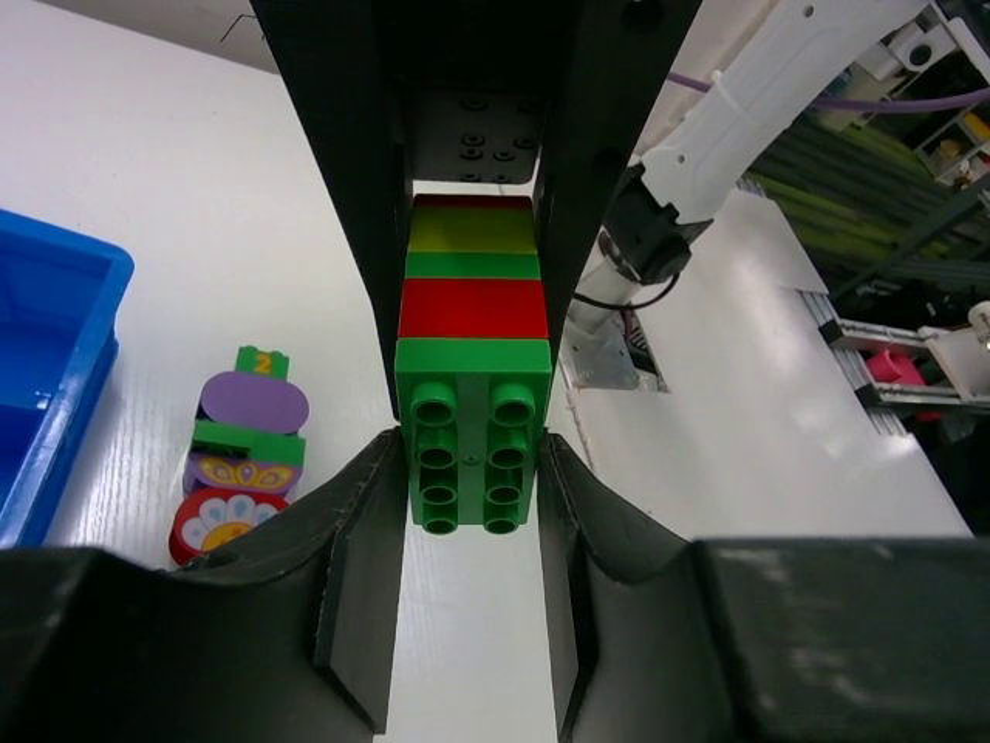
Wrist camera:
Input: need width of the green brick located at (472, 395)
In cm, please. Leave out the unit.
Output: 3.0
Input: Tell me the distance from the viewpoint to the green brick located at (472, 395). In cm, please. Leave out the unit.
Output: 12.7
